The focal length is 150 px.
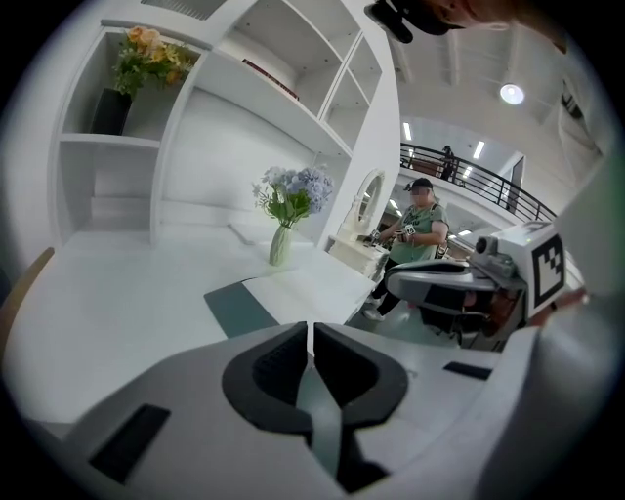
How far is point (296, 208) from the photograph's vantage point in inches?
13.94

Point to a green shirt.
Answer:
[422,220]

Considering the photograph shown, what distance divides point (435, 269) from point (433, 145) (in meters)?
6.009

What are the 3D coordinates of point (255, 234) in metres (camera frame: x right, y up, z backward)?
(-0.245, 0.071, -0.602)

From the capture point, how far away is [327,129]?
48.3 centimetres

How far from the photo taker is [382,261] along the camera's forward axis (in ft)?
5.306

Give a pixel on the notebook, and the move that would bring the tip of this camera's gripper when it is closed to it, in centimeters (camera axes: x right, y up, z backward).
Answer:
(293, 291), offset (-5.6, -4.5, -24.2)

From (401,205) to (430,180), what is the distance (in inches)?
44.29

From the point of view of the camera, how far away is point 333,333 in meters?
0.091

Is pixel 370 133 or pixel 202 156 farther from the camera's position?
pixel 370 133

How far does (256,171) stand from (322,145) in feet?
1.144

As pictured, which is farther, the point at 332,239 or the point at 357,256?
the point at 332,239

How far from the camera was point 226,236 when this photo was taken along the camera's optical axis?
512 millimetres

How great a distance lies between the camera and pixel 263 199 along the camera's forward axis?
0.399m

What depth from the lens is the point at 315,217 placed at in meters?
0.828

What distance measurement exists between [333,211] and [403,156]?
4.738m

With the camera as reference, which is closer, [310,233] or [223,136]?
[223,136]

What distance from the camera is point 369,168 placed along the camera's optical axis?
1.351m

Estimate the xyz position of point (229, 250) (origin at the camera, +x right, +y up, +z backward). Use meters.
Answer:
(-0.264, 0.003, -0.434)
